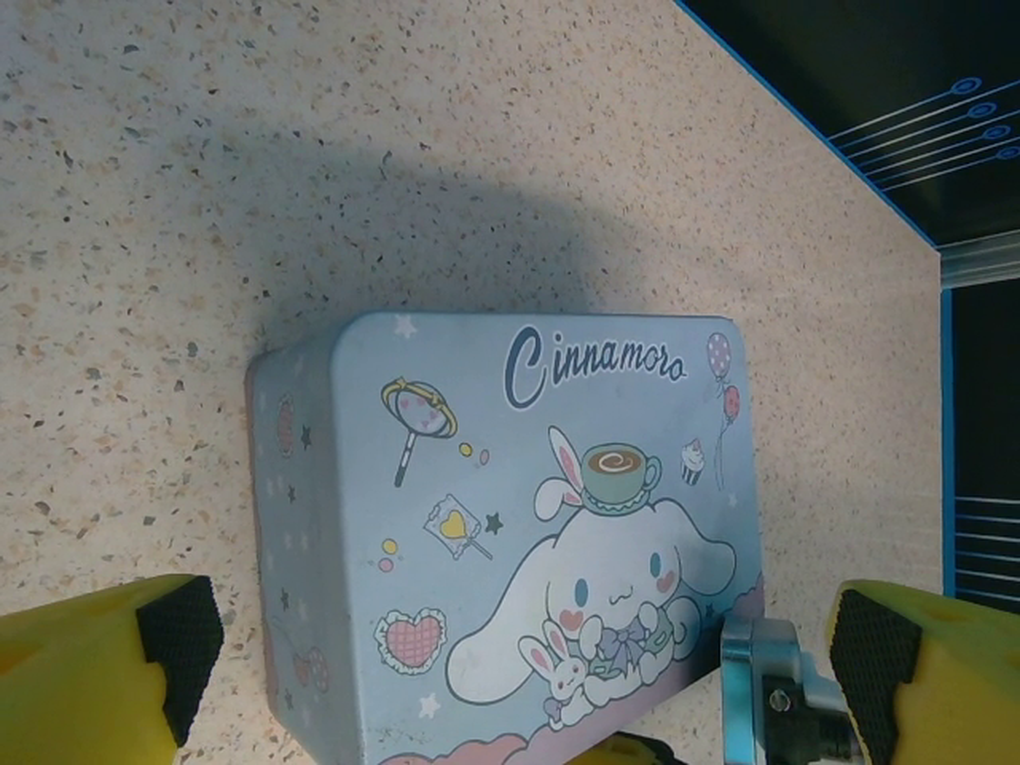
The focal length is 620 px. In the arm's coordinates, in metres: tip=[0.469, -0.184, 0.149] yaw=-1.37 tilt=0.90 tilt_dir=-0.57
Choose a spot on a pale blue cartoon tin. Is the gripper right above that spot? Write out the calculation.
Pale blue cartoon tin: at (507, 502)
Where the gripper would land: (333, 556)
Gap right in the image: about 0.046 m
Gap up in the image: about 0.011 m
Image right, in the arm's axes = (cos(yaw), sin(yaw)) = (cos(-1.37), sin(-1.37)) = (0.199, -0.980)
Image up, in the arm's axes = (-sin(yaw), cos(yaw)) = (0.980, 0.199)
Move = gap right * image right + gap up * image up = 0.046 * (0.199, -0.980) + 0.011 * (0.980, 0.199) = (0.020, -0.043) m
Goal = tip + move = (0.469, -0.184) + (0.020, -0.043) = (0.489, -0.227) m
Distance to move = sqrt(0.020^2 + (-0.043)^2) = 0.047 m
Lined up (within 0.02 m)? 0.047 >= 0.02, so no
